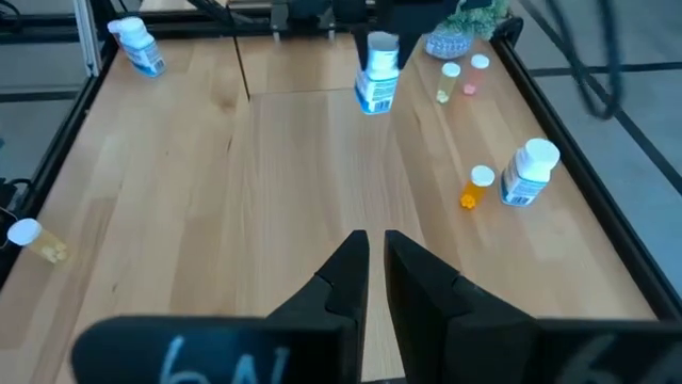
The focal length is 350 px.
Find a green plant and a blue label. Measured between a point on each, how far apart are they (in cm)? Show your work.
Green plant: at (468, 26), depth ≈ 56.1 cm
Blue label: at (132, 52), depth ≈ 57.1 cm
Offset across the image ≈ 55.9 cm
Depth offset = 57.1 − 56.1 = 1.0 cm
Distance = √(offset across the image² + depth offset²) = √(55.9² + 1.0²) = 55.9 cm
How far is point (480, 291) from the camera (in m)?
0.068
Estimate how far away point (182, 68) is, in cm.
61.8
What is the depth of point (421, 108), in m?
0.563
